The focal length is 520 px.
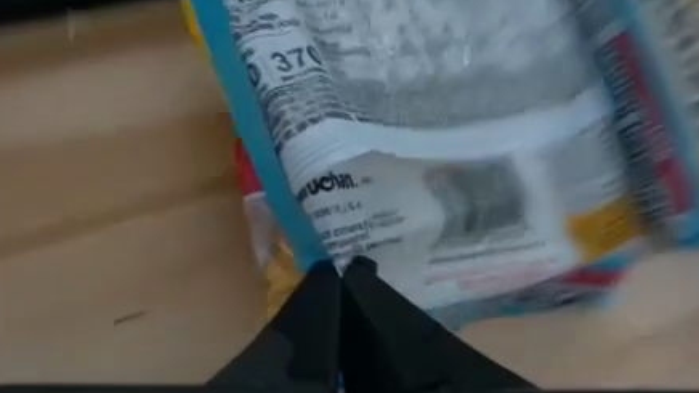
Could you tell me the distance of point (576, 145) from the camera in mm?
177

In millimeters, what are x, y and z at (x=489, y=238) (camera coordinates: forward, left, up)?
(157, -40, -12)

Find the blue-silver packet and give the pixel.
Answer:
(454, 117)

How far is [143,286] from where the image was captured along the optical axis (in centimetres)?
13.4

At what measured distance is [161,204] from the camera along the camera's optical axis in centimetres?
14.0

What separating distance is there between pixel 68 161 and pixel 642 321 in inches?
7.30

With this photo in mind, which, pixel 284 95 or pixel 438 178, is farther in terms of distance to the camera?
pixel 438 178

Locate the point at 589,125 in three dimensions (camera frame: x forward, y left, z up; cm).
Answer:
(18.2, -7.9, 2.3)

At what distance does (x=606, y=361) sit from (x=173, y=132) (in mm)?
152

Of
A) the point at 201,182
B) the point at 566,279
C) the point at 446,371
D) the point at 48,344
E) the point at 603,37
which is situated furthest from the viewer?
the point at 603,37

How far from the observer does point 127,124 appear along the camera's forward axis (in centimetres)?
14.2

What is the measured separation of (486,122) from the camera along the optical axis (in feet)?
0.546

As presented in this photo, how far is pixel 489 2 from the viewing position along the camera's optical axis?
7.15 inches

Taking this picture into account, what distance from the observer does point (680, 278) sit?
18.9 cm

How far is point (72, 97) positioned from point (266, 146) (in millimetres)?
62

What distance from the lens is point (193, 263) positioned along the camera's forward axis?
0.139 m

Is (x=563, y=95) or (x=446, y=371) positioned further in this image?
(x=563, y=95)

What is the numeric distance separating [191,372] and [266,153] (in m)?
0.061
